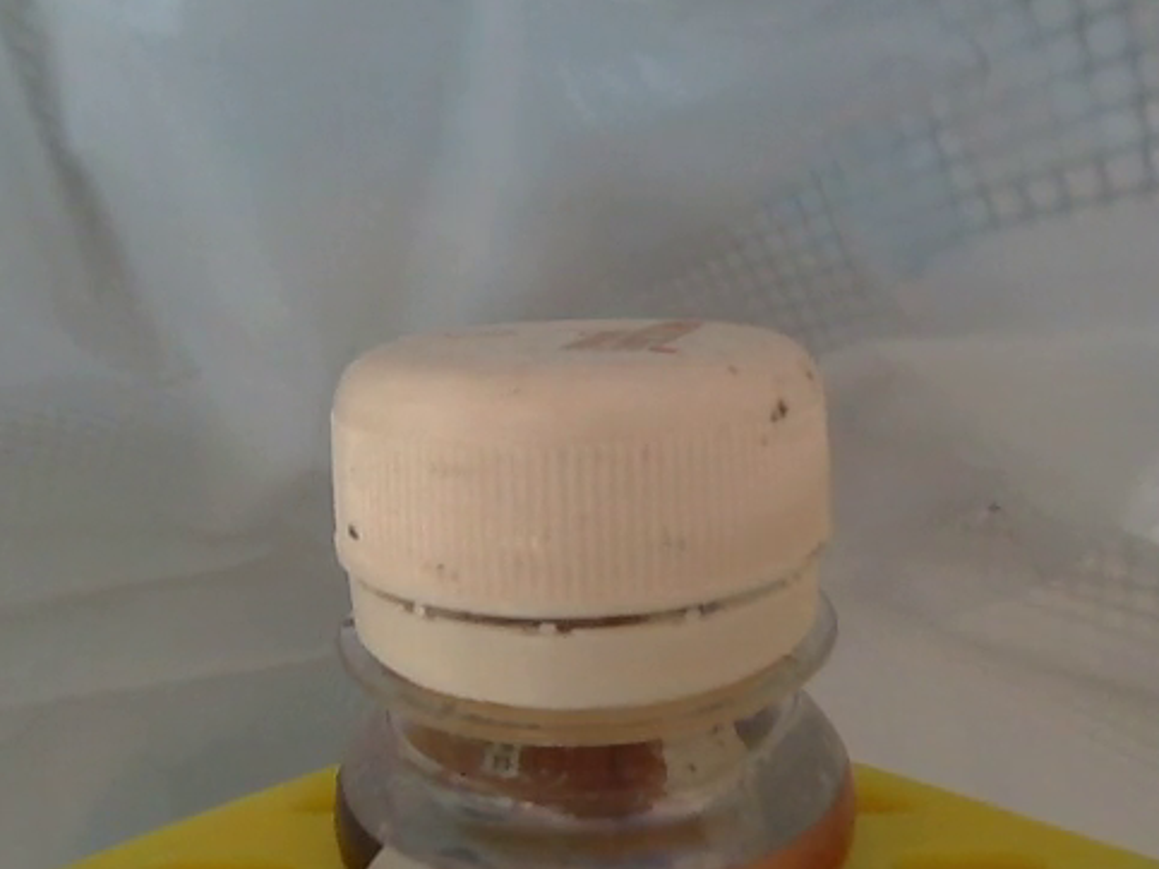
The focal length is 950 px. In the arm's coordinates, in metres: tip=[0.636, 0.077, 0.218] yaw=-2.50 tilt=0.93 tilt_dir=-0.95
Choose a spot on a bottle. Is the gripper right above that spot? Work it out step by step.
Bottle: pixel (586, 591)
Spot straight below the gripper: (607, 796)
Offset right in the picture ≈ -0.002 m
Offset up in the picture ≈ 0.007 m
Picture right, in the arm's axes = (cos(yaw), sin(yaw)) = (cos(-2.50), sin(-2.50)) = (-0.801, -0.598)
Picture up, in the arm's axes = (-sin(yaw), cos(yaw)) = (0.598, -0.801)
Move = offset right × picture right + offset up × picture up = -0.002 × (-0.801, -0.598) + 0.007 × (0.598, -0.801) = (0.006, -0.004) m
Target = tip + move = (0.636, 0.077) + (0.006, -0.004) = (0.642, 0.073) m
Distance to move = √(0.006² + (-0.004)²) = 0.007 m
Lined up (within 0.02 m)? 0.007 < 0.02, so yes
